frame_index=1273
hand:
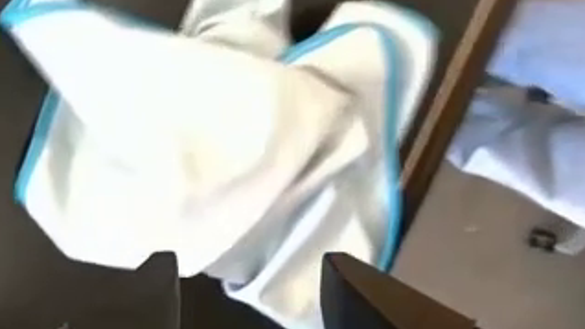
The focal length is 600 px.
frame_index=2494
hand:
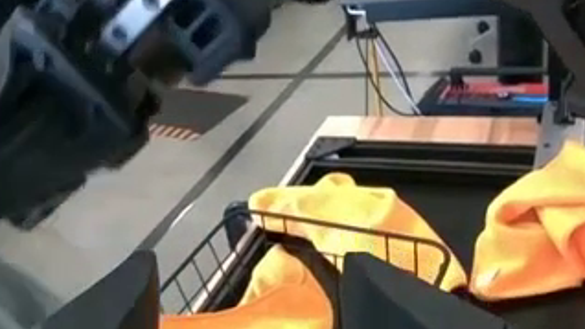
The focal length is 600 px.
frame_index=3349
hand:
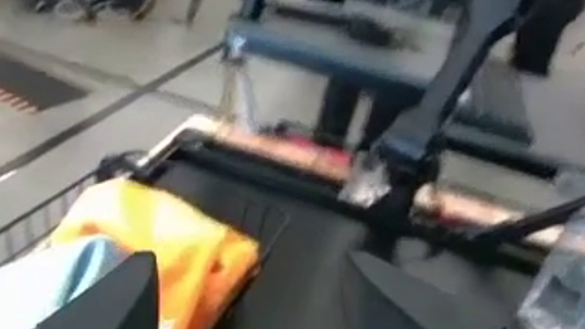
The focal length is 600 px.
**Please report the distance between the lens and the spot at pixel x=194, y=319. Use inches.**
Close to 20.6 inches.

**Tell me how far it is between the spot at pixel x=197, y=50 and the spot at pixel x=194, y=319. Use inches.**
About 167.7 inches apart.

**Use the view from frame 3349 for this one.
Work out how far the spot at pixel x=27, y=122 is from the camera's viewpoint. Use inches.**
I'd say 113.4 inches.

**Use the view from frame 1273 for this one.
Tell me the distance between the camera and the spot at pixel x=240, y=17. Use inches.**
I'd say 11.1 inches.

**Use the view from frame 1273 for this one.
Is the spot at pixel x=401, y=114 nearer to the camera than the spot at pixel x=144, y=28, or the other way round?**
The spot at pixel x=144, y=28 is nearer.

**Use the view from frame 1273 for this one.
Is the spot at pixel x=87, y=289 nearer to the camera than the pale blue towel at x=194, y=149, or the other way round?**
The closer one is the pale blue towel at x=194, y=149.

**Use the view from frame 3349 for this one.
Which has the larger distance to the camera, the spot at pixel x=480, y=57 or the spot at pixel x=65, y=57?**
The spot at pixel x=65, y=57 is more distant.

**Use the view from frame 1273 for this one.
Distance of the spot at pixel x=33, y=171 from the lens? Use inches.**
It's 10.3 inches away.

